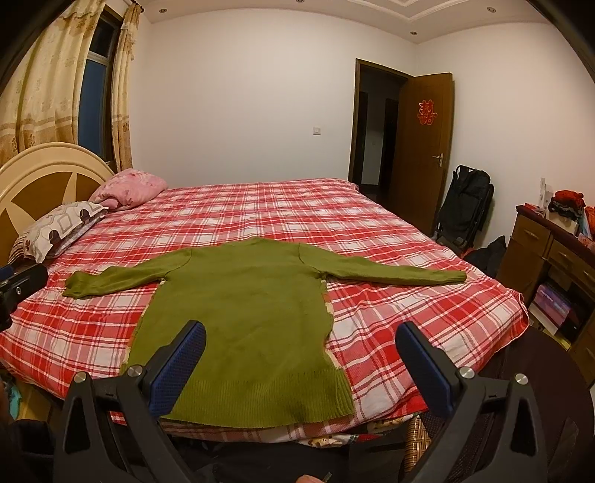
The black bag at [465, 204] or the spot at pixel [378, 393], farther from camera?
The black bag at [465, 204]

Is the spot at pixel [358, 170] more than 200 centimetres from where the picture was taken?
Yes

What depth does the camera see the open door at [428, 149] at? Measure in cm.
214.2 centimetres

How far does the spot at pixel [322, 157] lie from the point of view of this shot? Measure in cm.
242.2 centimetres

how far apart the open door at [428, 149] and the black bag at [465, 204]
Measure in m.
0.870 metres

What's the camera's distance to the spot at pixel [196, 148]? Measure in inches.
77.1 inches

